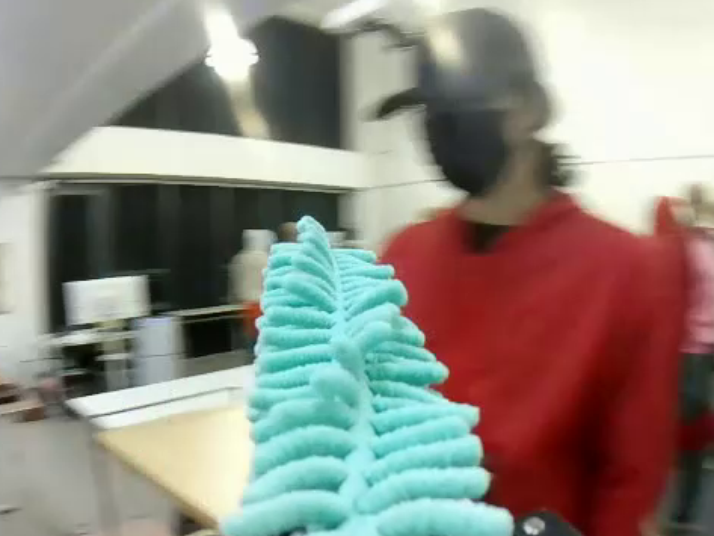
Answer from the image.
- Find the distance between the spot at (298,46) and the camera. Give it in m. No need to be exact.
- 6.63 meters.
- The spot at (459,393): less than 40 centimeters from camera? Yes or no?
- no
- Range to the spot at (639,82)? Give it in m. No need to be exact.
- About 4.40 meters.
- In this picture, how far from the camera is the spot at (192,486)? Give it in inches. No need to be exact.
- Looks like 16 inches.
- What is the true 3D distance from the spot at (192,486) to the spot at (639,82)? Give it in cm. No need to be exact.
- I get 523 centimeters.
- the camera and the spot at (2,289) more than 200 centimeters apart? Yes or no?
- yes
